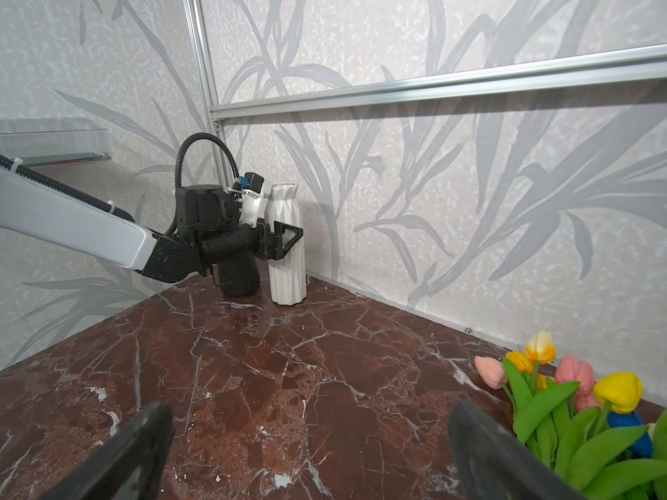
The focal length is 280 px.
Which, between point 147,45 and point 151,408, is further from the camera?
point 147,45

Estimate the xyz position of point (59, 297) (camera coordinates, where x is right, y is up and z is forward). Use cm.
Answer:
(-62.9, -10.2, 58.6)

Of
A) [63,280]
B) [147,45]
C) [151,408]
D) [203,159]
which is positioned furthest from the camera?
[203,159]

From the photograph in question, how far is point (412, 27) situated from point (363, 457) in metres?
0.59

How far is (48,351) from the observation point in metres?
0.51

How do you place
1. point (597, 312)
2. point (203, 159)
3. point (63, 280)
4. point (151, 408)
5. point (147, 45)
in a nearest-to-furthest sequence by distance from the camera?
point (151, 408)
point (597, 312)
point (63, 280)
point (147, 45)
point (203, 159)

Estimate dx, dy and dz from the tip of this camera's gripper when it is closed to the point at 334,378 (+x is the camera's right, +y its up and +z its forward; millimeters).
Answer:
(10, -142, 360)

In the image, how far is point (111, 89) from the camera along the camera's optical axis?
0.59 meters

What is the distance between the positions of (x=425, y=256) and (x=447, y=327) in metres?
0.13

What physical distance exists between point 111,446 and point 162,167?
31.78 inches

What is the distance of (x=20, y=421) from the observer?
383 millimetres

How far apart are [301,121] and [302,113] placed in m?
0.02

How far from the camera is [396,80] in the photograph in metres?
0.47

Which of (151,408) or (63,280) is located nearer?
(151,408)

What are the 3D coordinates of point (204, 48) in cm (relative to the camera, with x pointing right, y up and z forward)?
(-34.4, 49.9, 71.8)

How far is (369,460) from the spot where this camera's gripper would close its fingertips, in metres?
0.32

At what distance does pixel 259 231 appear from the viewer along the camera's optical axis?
510 mm

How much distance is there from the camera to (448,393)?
43.0 cm

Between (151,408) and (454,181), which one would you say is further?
(454,181)

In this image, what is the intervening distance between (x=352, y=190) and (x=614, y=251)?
42.0cm

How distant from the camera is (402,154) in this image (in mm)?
543

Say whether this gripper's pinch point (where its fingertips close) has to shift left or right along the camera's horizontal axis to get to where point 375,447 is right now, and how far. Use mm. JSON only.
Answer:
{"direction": "right", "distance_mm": 62}

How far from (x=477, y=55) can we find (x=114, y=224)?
549 millimetres

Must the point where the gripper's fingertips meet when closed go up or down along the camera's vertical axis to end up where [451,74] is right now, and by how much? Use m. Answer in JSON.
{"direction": "up", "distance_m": 0.288}

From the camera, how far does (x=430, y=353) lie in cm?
49.6

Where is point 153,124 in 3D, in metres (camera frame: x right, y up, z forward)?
(-0.461, 0.299, 0.678)

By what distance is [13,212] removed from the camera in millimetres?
262
